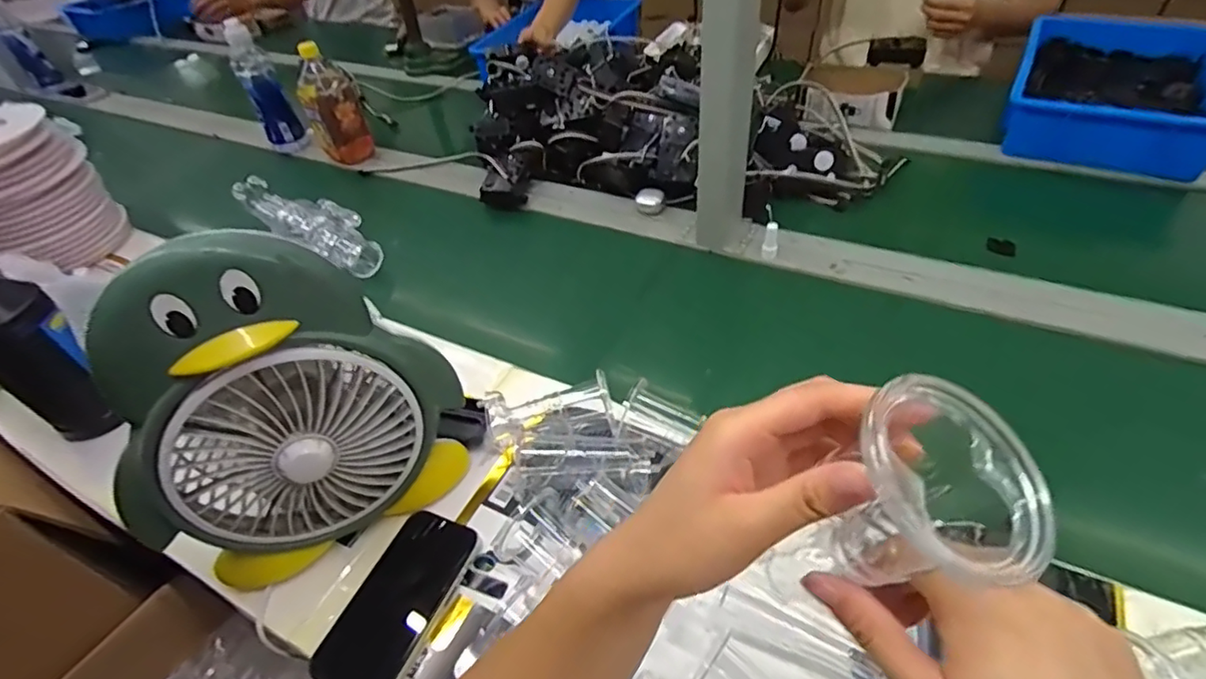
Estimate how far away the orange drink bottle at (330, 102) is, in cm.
105.0
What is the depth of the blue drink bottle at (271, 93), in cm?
110.8
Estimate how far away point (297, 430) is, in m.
0.415
